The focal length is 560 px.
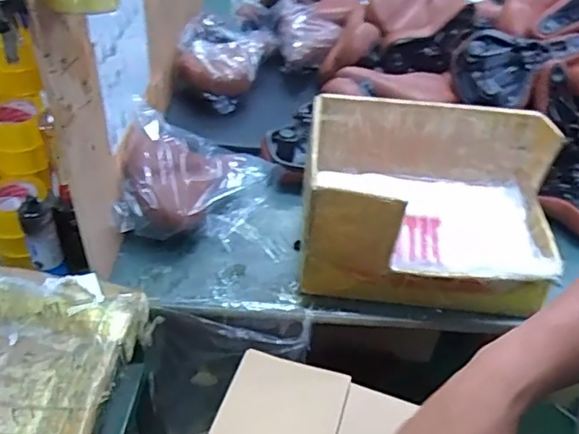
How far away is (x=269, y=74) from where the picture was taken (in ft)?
4.75

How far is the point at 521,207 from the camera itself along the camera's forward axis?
1070 mm

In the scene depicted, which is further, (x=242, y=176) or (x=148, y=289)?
(x=242, y=176)

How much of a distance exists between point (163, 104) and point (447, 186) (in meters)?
0.64

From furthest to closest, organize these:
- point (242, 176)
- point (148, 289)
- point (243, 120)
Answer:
point (243, 120)
point (242, 176)
point (148, 289)

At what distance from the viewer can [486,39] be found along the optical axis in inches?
44.63

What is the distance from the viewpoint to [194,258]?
99.3 centimetres

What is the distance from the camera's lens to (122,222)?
0.95 meters

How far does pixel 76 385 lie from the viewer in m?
0.70

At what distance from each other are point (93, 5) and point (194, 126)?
58.0 cm

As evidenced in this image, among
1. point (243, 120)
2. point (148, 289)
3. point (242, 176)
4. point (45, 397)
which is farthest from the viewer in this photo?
point (243, 120)

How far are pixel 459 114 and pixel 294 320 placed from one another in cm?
47.3

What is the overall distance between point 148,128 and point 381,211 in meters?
0.44

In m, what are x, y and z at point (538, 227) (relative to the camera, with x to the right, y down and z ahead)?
(0.441, 0.019, 1.020)

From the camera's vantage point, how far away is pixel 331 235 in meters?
0.82

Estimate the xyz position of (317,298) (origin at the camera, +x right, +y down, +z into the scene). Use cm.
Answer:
(4.6, 13.7, 93.4)

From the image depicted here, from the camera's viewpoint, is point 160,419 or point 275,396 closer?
point 275,396

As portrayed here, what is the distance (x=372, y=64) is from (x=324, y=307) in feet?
2.21

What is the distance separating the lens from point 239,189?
1036mm

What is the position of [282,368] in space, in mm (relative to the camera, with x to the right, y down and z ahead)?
(-10, 203, 739)

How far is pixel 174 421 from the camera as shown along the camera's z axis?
1129mm

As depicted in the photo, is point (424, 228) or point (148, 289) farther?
point (424, 228)

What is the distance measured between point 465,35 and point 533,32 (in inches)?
7.97
